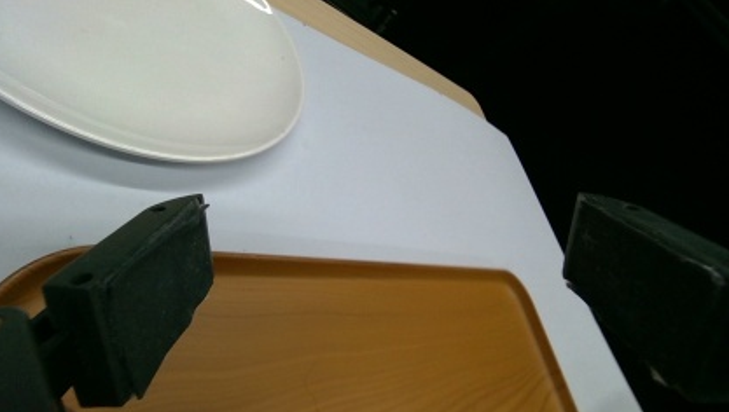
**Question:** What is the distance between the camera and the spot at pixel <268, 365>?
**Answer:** about 0.173 meters

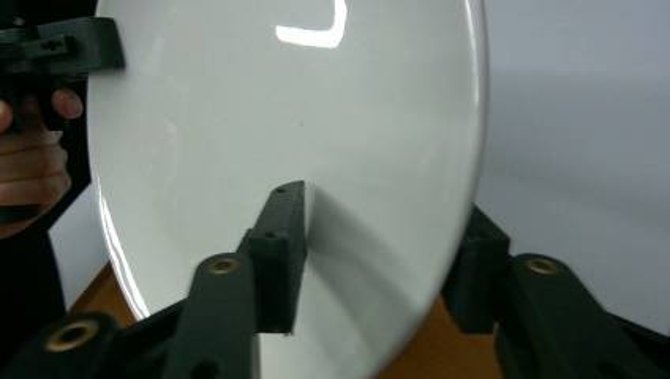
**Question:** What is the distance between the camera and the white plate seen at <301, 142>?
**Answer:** about 0.107 meters

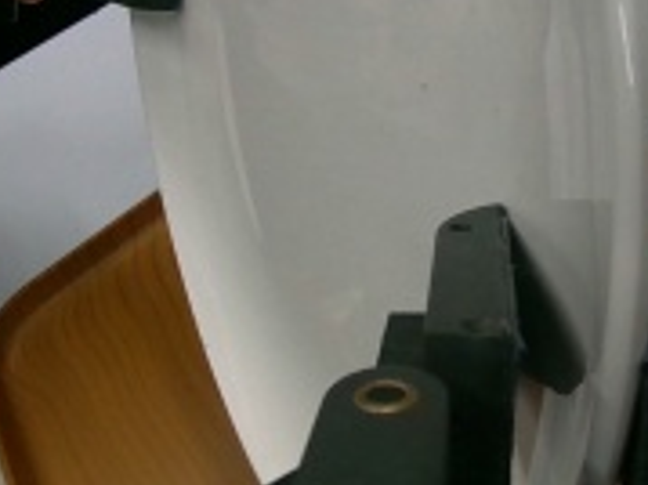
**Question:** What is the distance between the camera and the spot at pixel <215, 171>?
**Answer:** about 0.228 meters

